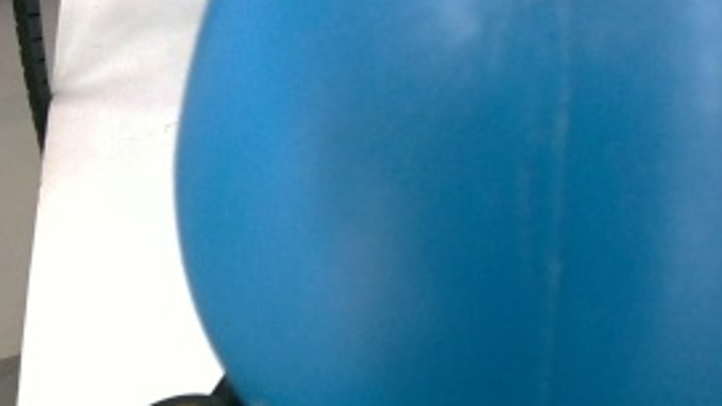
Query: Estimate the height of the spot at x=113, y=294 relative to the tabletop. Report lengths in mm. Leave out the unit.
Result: 0
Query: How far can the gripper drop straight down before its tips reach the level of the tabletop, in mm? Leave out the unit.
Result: 90
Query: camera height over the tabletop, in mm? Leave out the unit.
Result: 186
